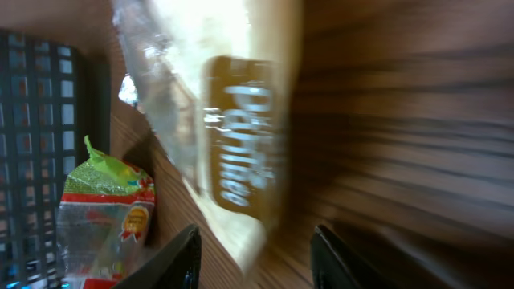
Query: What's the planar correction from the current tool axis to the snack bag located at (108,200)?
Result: left: 13.9 centimeters and down: 7.9 centimeters
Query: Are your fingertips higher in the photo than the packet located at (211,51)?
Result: no
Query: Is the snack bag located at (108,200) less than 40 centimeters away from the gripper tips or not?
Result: yes
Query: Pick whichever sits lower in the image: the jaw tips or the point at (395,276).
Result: the point at (395,276)
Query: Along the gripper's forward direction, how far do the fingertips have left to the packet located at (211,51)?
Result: approximately 2.6 centimeters
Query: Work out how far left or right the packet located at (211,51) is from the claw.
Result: left: 1.5 centimeters
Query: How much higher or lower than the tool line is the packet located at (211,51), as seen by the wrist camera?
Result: up: 6.2 centimeters
